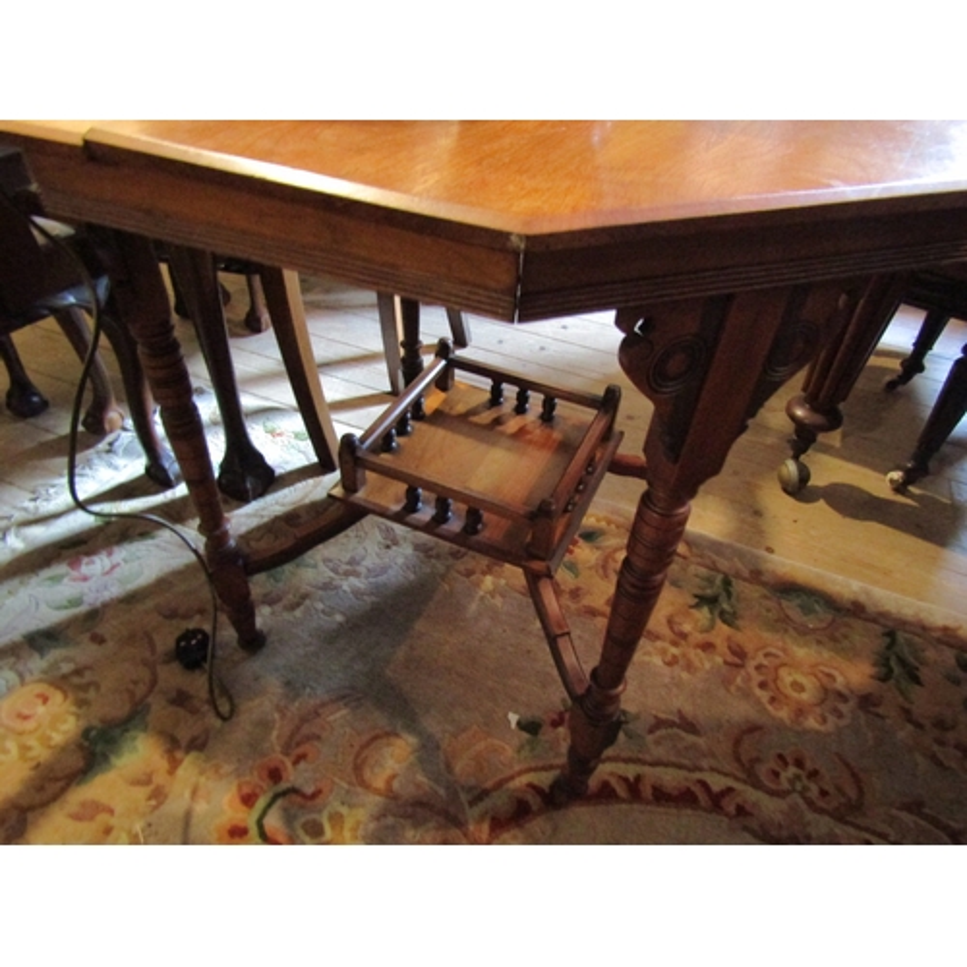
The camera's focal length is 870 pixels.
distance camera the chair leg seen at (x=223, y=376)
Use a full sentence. The chair leg seen at (x=223, y=376) appears at a camera distance of 1.46 metres.
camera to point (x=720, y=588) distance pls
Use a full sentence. The estimated depth of point (x=720, y=588) from the camera is 1.45 metres.
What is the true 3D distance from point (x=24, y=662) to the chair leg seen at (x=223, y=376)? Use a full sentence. Measured in 3D, the distance from point (x=24, y=662) to the chair leg seen at (x=223, y=376) is 0.54 metres.
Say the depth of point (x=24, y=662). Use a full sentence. The estimated depth of point (x=24, y=662) from the camera is 1.31 metres.
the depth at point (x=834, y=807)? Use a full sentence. Seen from the camera, point (x=834, y=807) lies at a depth of 1.19 metres.
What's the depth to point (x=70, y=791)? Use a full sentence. The distance between the lens and point (x=70, y=791) is 1.17 metres.
